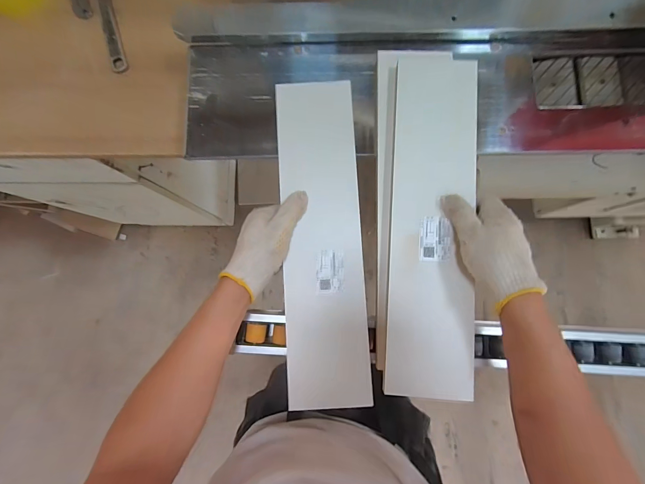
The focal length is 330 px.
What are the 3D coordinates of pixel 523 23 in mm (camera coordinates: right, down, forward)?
(309, -336, 512)

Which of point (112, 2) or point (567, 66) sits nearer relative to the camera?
point (567, 66)

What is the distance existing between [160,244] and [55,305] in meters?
0.618

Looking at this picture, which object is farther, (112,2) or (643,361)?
(112,2)

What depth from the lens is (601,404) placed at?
1.401m

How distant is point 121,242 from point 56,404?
794 mm

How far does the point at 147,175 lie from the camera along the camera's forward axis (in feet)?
2.597

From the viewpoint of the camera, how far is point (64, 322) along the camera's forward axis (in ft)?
5.171

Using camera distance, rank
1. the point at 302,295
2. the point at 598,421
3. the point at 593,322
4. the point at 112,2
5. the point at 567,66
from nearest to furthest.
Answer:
the point at 598,421
the point at 302,295
the point at 567,66
the point at 112,2
the point at 593,322

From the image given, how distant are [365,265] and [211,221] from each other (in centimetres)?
83.0

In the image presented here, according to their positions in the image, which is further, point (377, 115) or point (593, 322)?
point (593, 322)

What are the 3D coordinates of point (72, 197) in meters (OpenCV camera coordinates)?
(-0.725, -0.128, 0.968)

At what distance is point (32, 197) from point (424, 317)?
3.501ft

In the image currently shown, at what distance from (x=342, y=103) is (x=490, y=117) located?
225mm

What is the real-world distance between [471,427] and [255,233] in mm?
1363

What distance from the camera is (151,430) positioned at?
0.346 metres

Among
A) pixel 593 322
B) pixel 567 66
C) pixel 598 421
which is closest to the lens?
pixel 598 421

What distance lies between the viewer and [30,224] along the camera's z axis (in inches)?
64.26

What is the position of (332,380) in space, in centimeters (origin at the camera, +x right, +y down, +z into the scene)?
(1.2, 18.0, 43.3)

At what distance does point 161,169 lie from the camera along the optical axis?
0.864 meters

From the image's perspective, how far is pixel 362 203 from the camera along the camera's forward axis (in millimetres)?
472

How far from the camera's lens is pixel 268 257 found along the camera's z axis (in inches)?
16.43

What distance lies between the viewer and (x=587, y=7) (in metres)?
0.501
